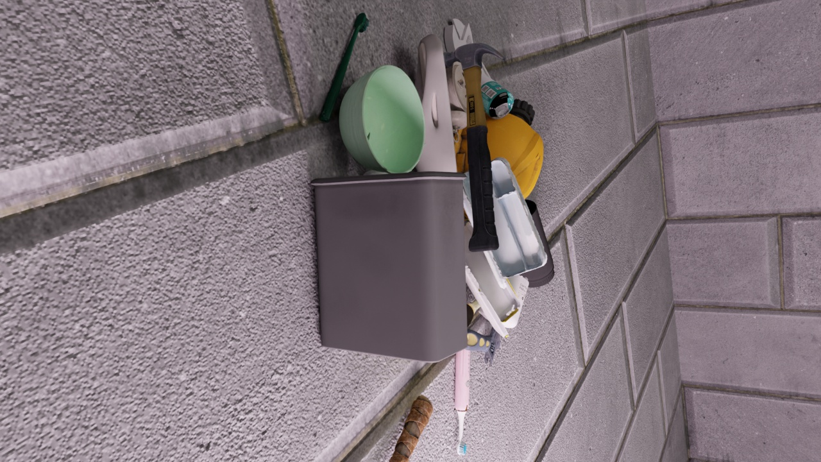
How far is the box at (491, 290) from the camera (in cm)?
105.5
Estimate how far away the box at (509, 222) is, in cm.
99.1
